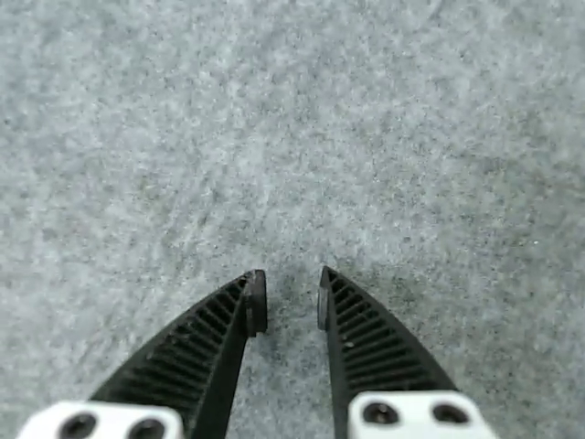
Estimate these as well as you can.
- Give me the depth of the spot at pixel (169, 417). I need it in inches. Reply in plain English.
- The camera is 2.9 in from the spot at pixel (169, 417).
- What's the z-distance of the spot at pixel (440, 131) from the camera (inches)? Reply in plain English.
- Roughly 5.9 in from the viewpoint.
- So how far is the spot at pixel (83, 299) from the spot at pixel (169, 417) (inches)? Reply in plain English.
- Estimated: 3.7 in.
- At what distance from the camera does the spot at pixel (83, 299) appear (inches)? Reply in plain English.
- Roughly 5.9 in.
